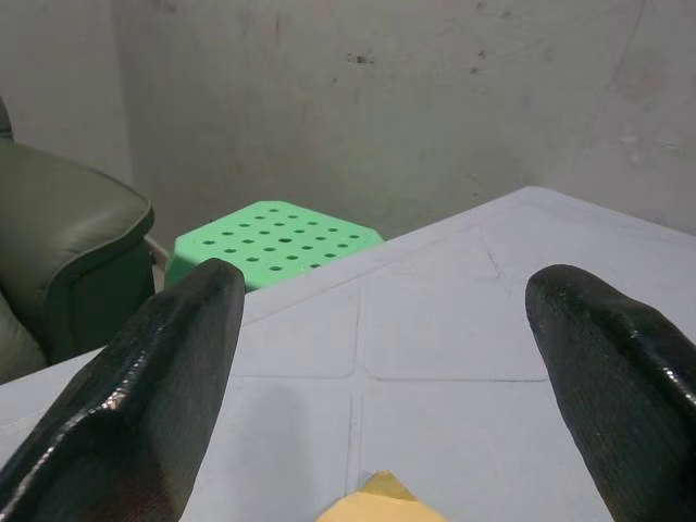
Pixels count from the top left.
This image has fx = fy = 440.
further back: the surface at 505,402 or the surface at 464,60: the surface at 464,60
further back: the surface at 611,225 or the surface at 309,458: the surface at 611,225
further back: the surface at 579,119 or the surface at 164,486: the surface at 579,119
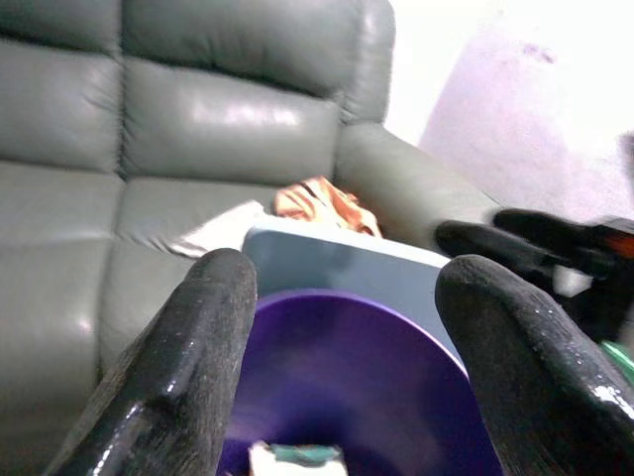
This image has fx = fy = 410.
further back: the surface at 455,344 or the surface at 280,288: the surface at 280,288
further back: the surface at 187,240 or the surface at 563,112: the surface at 563,112
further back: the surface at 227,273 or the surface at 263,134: the surface at 263,134
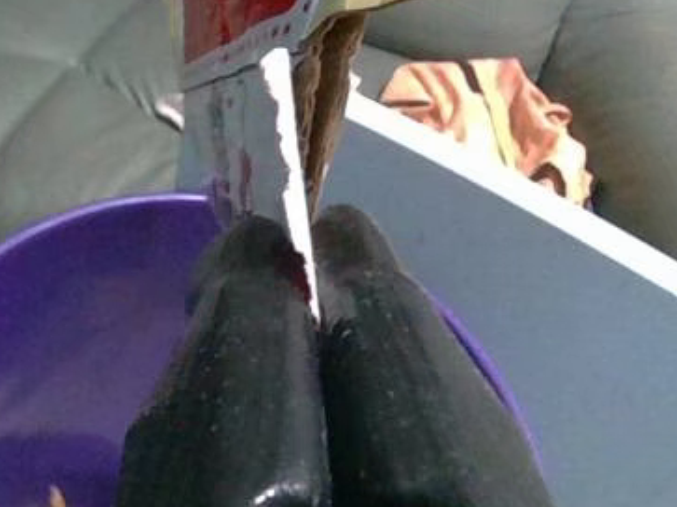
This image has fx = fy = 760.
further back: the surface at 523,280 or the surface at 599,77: the surface at 599,77
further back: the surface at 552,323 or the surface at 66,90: the surface at 66,90
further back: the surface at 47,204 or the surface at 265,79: the surface at 47,204
